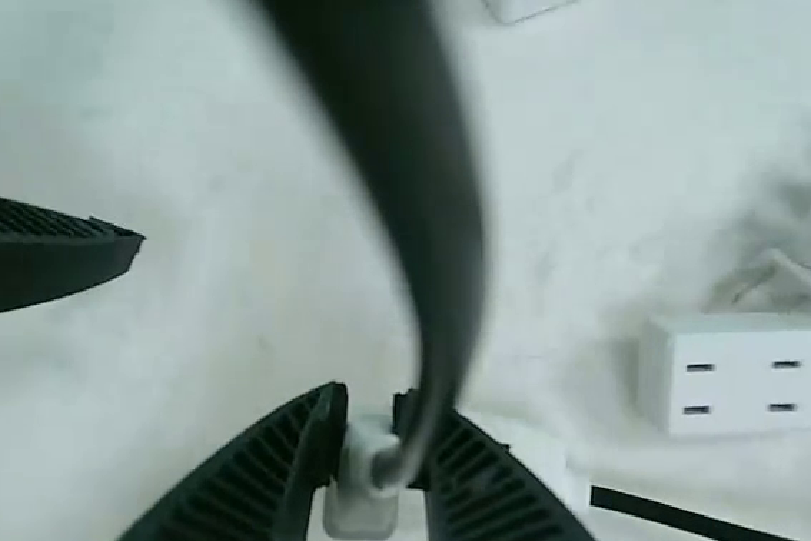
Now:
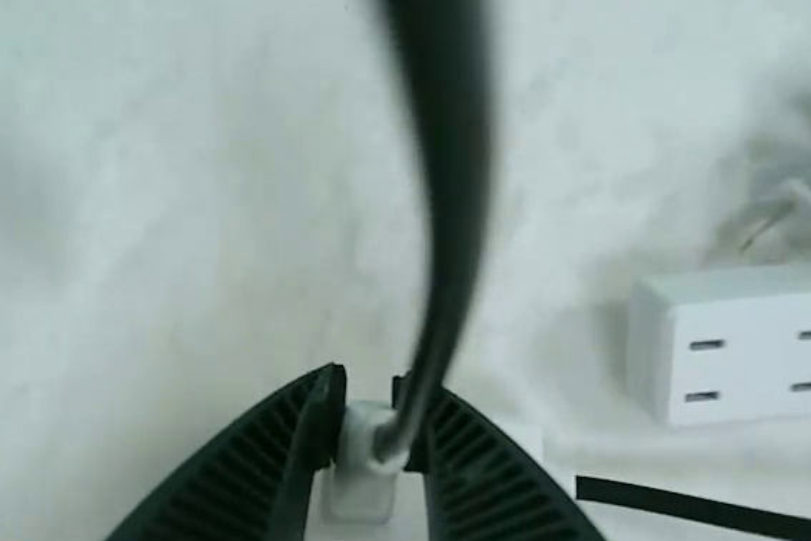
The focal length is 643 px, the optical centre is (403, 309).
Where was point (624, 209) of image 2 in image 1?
[637, 266]
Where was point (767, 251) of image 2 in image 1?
[754, 304]
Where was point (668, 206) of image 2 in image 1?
[674, 266]
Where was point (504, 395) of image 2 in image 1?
[536, 410]
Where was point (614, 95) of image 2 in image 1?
[631, 176]
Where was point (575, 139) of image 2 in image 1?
[599, 209]
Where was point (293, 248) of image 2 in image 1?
[366, 284]
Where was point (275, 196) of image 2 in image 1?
[353, 242]
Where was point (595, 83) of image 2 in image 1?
[616, 166]
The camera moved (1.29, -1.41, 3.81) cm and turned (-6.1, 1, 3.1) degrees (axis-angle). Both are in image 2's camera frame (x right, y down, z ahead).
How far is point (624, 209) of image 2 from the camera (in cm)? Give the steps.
Same point in image 1: (637, 266)
Lens distortion: small
With the camera's turn undone = (637, 266) rotated by (6.1, -1, -3.1) degrees = (623, 185)
Shift in y = 185 - 209 = -24 px
Pixels from centre = 185 - 309 = -124 px
Depth = (focal length · move down - pixels from centre · move ahead) / shift = (643 · (-1.41) - (-124) · 3.81) / (-24) = (-906.63 - (-472.44)) / (-24) = -434.19 / (-24) = 18.1 cm
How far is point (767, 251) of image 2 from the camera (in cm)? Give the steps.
Same point in image 1: (754, 304)
Lens distortion: small
With the camera's turn undone = (754, 304) rotated by (6.1, -1, -3.1) degrees = (740, 217)
Shift in y = 217 - 251 = -34 px
Pixels from centre = 217 - 309 = -92 px
Depth = (focal length · move down - pixels from centre · move ahead) / shift = (643 · (-1.41) - (-92) · 3.81) / (-34) = (-906.63 - (-350.52)) / (-34) = -556.11 / (-34) = 16.4 cm
